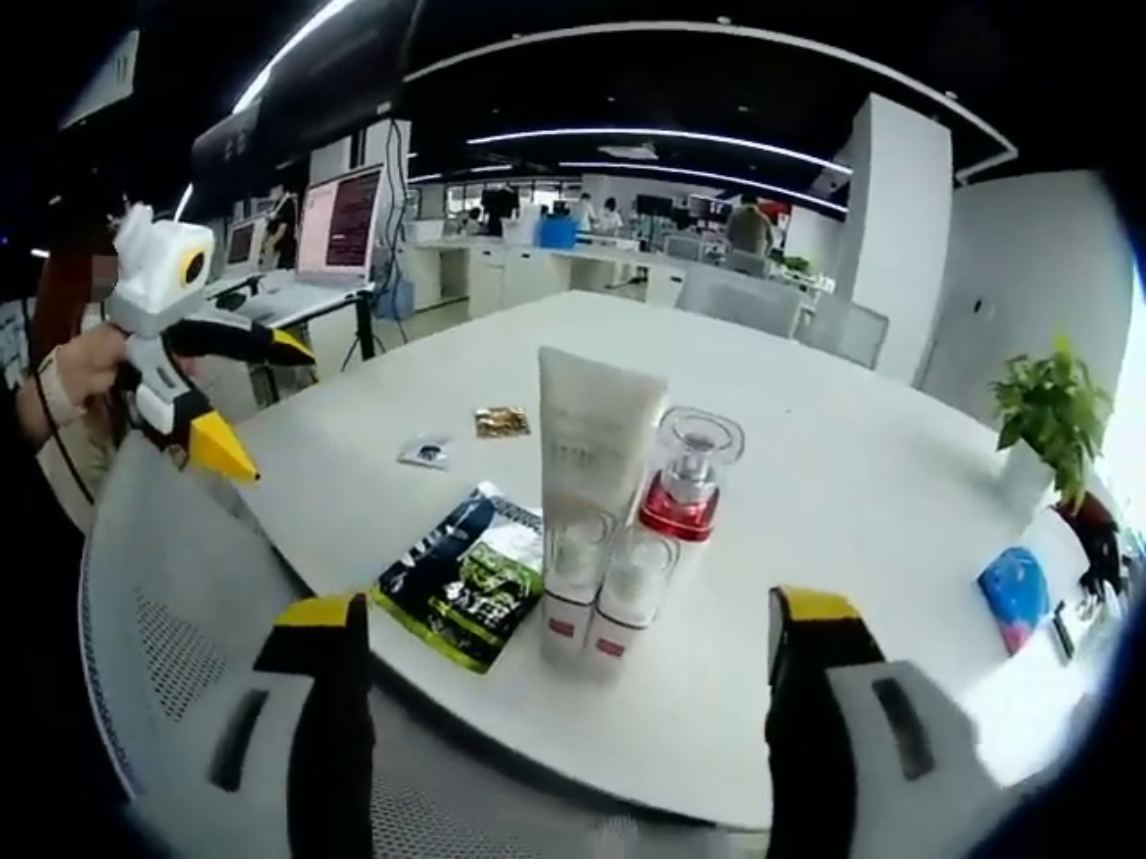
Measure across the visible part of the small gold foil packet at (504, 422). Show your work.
Physical span ≈ 6.7 cm
Edges: (475, 422), (529, 422)
Span in the image = 529 - 475 = 54 px
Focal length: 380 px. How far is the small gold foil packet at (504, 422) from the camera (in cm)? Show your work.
Depth = focal length * physical span / span in the image = 380 * 6.7 / 54 = 47.1 cm
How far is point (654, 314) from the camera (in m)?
1.017
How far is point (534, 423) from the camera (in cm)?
46.8
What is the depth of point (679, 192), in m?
4.500
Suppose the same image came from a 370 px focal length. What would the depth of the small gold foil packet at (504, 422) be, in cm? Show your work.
Depth = focal length * physical span / span in the image = 370 * 6.7 / 54 = 45.9 cm
